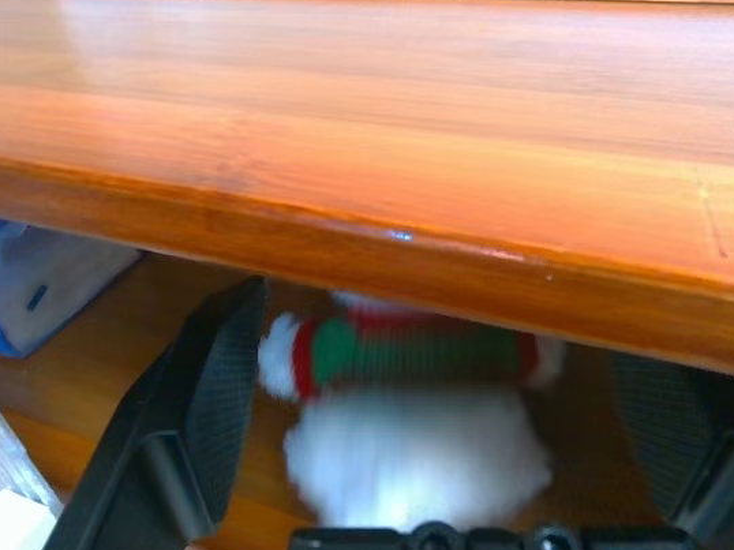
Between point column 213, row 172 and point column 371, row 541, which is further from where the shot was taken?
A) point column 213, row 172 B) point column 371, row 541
A) point column 213, row 172

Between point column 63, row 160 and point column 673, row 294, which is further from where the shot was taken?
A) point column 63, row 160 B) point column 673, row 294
A) point column 63, row 160

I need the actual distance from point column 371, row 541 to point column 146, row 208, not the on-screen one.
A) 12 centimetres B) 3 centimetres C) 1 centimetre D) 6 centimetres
D) 6 centimetres

